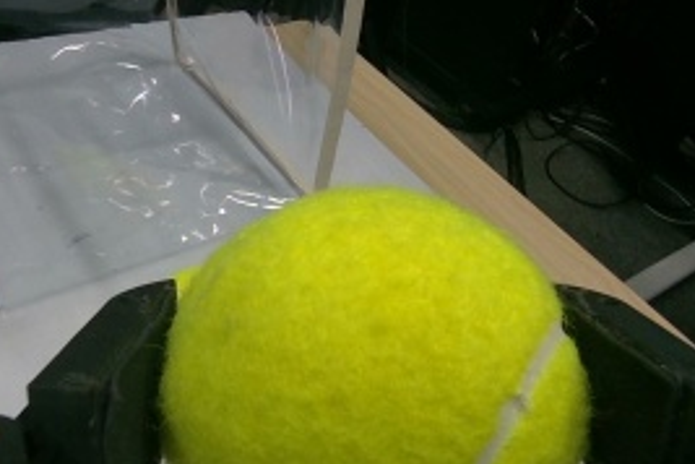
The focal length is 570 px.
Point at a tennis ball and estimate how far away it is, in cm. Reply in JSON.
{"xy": [373, 387], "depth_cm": 6.7}
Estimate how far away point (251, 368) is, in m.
0.072
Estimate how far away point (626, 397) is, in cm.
7.6
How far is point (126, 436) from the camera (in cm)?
7.4
